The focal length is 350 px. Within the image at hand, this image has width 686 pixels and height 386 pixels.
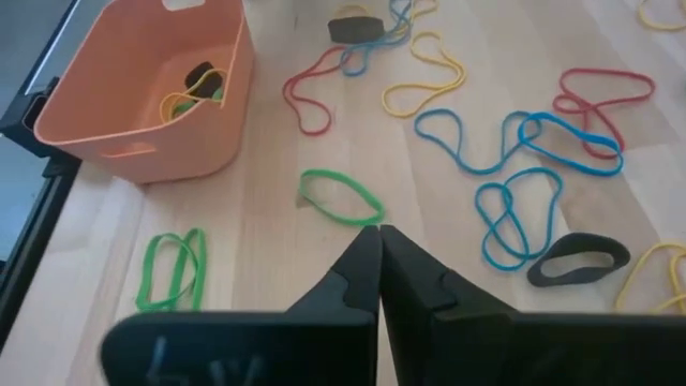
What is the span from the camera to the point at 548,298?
0.208m

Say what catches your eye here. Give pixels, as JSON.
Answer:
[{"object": "green band", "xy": [341, 198]}]

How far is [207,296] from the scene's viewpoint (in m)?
0.251

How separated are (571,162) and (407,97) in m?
0.140

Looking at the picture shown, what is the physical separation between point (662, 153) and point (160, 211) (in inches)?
15.32

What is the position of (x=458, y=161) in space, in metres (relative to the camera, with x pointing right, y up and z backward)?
(0.090, 0.024, -0.268)

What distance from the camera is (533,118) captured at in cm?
27.5

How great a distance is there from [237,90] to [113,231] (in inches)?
6.46

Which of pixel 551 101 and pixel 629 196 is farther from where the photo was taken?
pixel 551 101

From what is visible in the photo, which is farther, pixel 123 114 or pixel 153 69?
pixel 153 69

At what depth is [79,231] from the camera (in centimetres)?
30.7

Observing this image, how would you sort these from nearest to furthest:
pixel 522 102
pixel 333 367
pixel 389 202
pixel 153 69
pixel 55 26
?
pixel 333 367 < pixel 389 202 < pixel 522 102 < pixel 153 69 < pixel 55 26

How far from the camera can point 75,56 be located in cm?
30.4

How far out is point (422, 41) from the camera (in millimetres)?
350

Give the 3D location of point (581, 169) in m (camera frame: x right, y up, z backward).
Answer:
(0.170, 0.016, -0.245)

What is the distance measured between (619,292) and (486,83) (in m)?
0.189

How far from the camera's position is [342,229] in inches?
10.15

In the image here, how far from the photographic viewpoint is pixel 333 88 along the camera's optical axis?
0.338 metres
